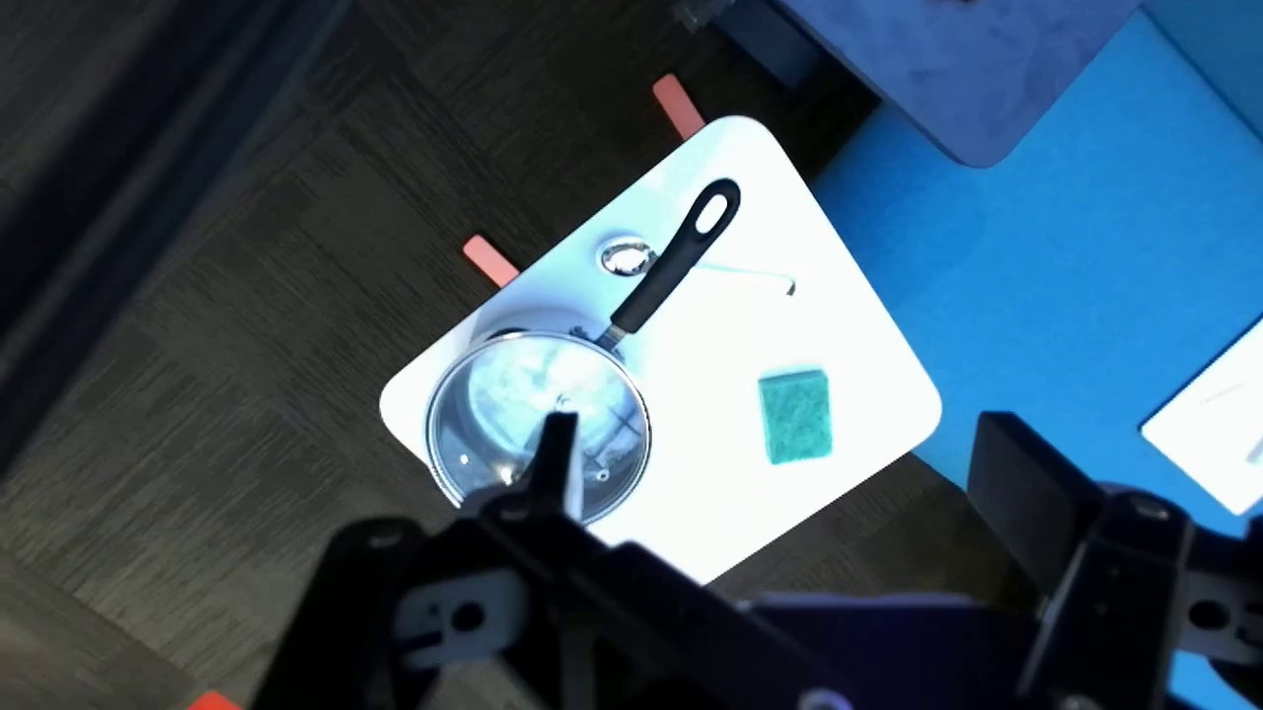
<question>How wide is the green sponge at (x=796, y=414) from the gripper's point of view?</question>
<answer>About 60 millimeters</answer>
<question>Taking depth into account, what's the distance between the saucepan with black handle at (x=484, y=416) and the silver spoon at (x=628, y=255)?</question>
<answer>About 176 millimeters</answer>
